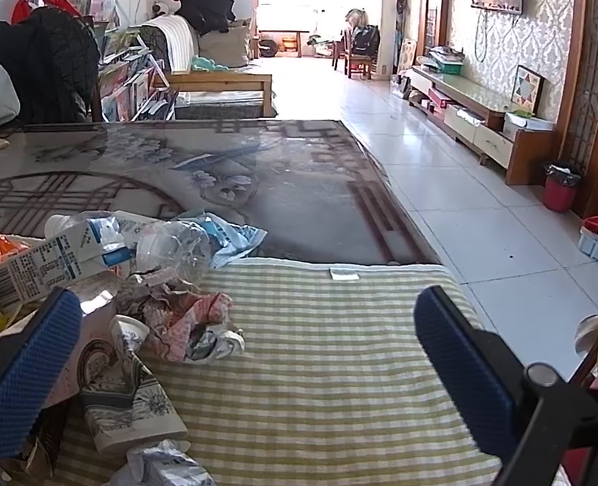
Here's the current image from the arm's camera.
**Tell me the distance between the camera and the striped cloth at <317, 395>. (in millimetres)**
259 mm

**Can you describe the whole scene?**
A gripper is held over a table partly covered with a green and white checked cloth, with a pile of crumpled paper, packaging and clear plastic on the left. Behind the table is a long, bright room with a pale tiled floor, a low cabinet along the right wall and shelves of books or magazines on the left.

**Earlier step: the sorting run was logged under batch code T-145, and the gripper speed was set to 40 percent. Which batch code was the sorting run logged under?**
T-145

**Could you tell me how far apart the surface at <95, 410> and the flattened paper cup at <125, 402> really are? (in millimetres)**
18 mm

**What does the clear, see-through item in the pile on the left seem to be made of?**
Clear plastic

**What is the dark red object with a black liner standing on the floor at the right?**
It is a small trash bin.

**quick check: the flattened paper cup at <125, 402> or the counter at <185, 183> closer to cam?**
the flattened paper cup

